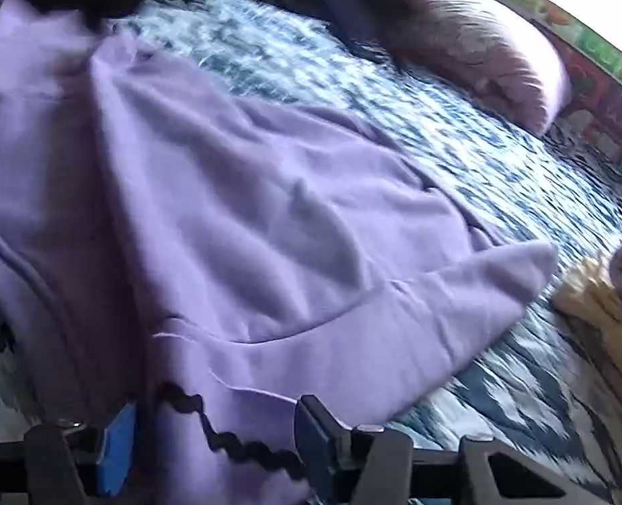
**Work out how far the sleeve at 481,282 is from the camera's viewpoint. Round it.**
36 centimeters

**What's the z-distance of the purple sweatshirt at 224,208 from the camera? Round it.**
29 centimeters

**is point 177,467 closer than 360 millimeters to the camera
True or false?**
true

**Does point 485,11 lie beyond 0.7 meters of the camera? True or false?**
true

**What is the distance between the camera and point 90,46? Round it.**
39 centimeters

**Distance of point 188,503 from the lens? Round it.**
15 centimeters

